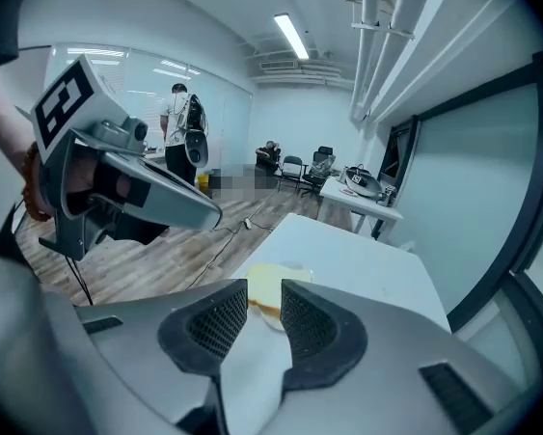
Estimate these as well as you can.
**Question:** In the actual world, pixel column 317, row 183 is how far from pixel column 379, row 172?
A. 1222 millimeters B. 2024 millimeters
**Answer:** A

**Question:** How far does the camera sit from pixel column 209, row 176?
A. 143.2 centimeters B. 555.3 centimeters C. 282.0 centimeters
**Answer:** C

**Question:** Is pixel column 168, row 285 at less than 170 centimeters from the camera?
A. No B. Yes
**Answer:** B

